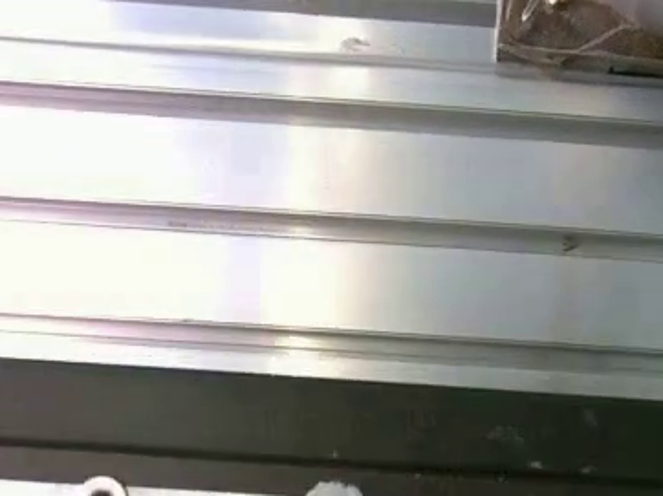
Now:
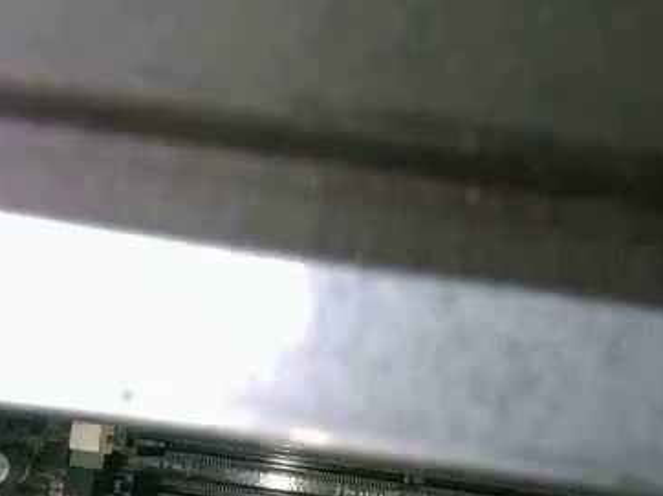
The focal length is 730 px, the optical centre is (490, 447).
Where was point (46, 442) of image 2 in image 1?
out of view
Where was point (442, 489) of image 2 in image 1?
out of view
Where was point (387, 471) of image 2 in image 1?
out of view
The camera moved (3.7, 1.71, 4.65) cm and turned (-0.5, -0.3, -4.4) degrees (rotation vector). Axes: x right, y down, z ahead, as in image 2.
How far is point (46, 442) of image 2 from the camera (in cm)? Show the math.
In image 1: out of view, so can't triangulate
Depth by eye ≈ 17.2 cm
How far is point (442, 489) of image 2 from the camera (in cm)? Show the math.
In image 1: out of view, so can't triangulate
Depth by eye ≈ 17.1 cm
